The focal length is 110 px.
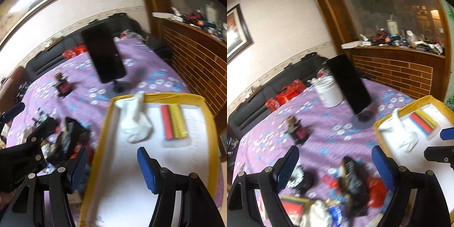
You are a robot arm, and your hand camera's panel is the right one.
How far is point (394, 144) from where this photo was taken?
0.786ft

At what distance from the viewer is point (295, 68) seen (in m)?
1.33

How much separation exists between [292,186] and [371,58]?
1.17 m

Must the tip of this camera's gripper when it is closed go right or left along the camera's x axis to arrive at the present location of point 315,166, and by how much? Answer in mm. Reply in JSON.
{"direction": "left", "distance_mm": 59}

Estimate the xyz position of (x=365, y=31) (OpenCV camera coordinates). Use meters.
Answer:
(0.323, -1.017, 1.015)

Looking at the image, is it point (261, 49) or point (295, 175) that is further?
point (261, 49)

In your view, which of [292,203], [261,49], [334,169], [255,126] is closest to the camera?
[292,203]

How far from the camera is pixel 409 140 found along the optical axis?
201 mm

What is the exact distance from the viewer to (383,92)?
15.45 inches

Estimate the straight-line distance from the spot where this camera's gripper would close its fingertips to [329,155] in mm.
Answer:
169

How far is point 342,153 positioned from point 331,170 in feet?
0.17

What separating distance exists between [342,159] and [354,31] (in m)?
1.57

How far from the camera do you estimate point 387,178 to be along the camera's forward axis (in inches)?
2.79

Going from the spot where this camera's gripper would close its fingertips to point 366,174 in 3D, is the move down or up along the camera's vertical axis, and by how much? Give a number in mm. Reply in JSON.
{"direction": "down", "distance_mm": 97}

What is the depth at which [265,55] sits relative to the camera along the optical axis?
1.14 meters

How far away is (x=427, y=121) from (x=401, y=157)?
12.4 centimetres

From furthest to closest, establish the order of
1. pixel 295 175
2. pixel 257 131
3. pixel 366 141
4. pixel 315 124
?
pixel 257 131 → pixel 315 124 → pixel 366 141 → pixel 295 175

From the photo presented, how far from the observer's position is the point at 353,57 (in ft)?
4.15

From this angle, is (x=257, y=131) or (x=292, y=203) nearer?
(x=292, y=203)

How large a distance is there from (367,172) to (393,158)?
0.230 ft

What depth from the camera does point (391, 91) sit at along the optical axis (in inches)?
14.97

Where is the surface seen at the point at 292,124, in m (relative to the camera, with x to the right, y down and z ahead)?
(-0.150, 0.033, 0.314)

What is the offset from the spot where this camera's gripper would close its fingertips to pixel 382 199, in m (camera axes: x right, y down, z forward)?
(0.085, 0.115, 0.009)

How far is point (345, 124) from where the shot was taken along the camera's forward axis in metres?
0.35

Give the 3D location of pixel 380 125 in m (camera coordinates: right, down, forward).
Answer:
(0.101, 0.028, 0.255)

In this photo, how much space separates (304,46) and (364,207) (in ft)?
6.17
